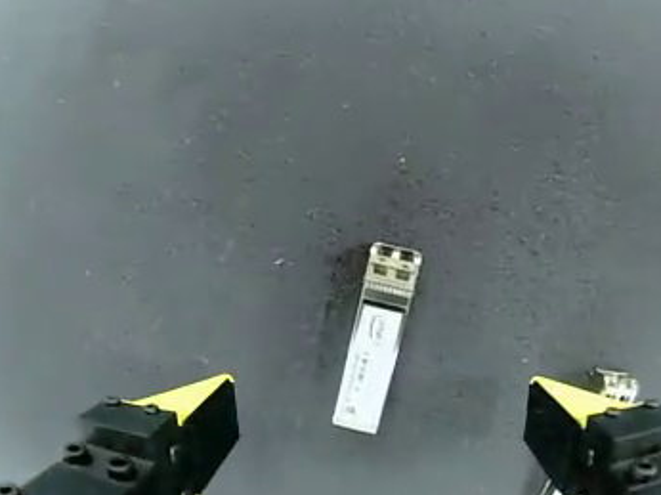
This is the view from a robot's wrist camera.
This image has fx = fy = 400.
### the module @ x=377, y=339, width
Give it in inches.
0.5 in

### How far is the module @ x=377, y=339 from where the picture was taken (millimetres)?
113 mm

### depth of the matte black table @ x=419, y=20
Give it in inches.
4.7 in

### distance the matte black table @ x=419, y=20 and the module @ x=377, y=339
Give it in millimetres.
102 mm

